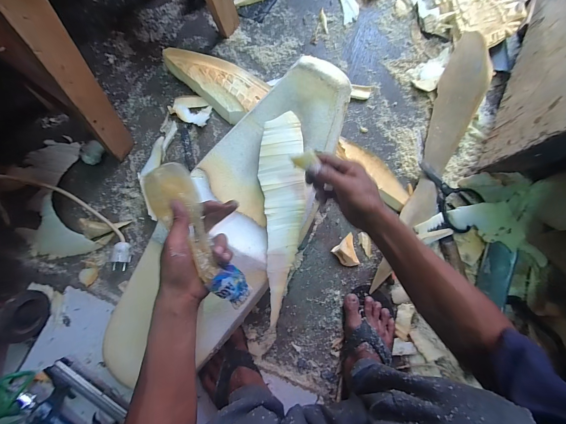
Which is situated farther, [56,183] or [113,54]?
[113,54]

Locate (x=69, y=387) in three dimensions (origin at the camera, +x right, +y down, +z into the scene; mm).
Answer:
(-404, 333, 488)

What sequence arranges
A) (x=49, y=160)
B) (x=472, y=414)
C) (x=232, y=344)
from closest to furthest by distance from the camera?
(x=472, y=414) < (x=232, y=344) < (x=49, y=160)

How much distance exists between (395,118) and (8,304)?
2.950ft

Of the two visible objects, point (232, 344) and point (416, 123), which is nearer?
point (232, 344)

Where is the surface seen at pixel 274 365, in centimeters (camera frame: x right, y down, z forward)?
(-1.9, 33.8, 56.5)

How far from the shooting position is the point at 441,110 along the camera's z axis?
642 millimetres

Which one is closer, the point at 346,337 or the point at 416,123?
the point at 346,337

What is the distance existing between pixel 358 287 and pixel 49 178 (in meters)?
0.73

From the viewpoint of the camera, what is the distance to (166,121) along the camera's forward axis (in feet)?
2.03

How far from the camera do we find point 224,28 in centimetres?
62.6

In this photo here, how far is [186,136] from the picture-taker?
61.8 cm

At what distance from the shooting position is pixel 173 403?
1.012 ft

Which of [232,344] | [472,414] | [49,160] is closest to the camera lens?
[472,414]

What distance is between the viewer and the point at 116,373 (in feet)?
1.45

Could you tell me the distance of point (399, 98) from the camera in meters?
0.67

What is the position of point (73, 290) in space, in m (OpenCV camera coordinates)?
(-0.446, 0.167, 0.550)

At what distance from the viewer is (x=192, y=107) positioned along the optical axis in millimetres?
622

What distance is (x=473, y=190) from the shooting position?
0.63m

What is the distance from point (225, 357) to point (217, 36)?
76.0cm

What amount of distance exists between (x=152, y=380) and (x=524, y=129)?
75.5 cm

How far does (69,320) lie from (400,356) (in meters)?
0.72

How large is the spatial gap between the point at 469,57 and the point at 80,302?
1.05m
